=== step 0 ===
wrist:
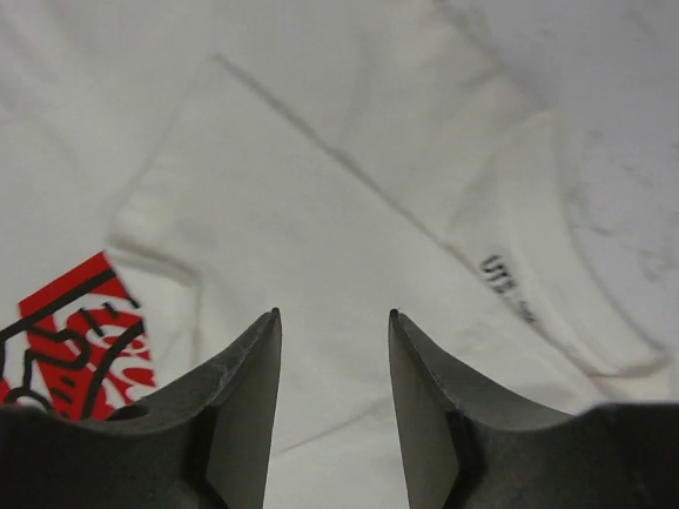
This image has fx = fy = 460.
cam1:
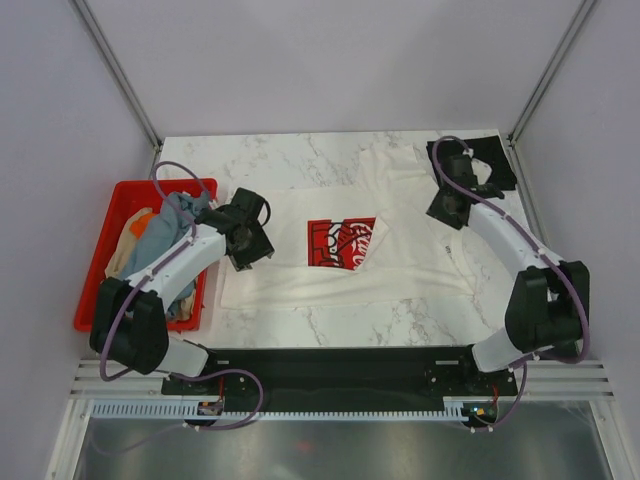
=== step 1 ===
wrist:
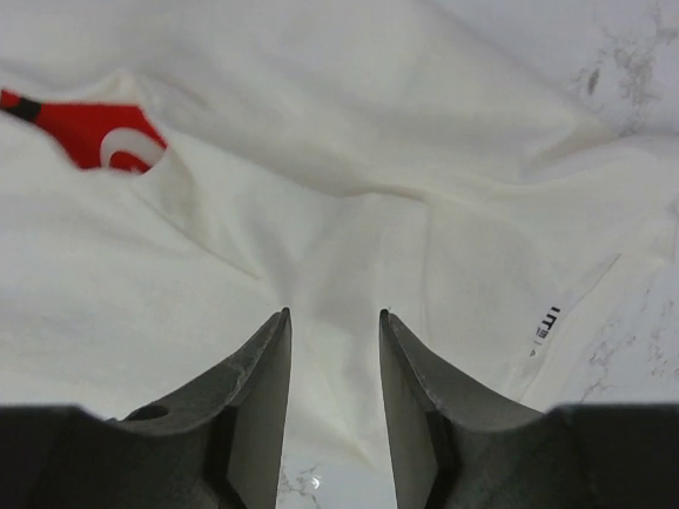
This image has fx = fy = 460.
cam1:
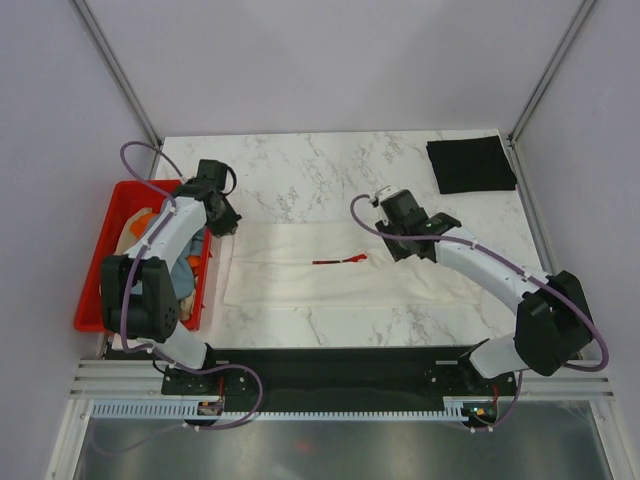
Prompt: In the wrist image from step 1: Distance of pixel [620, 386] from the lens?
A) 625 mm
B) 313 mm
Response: B

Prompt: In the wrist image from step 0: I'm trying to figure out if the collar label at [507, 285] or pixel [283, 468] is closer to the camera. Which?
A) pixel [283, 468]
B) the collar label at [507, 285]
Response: B

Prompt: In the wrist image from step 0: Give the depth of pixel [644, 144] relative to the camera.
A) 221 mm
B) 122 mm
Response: A

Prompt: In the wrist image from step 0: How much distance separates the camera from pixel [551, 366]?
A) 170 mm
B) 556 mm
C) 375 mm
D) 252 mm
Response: D

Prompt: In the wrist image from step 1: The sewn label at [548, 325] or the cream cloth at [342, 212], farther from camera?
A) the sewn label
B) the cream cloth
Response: A

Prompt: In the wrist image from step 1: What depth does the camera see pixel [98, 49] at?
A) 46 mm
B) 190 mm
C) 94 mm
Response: B

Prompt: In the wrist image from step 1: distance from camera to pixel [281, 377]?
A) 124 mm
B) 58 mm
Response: A

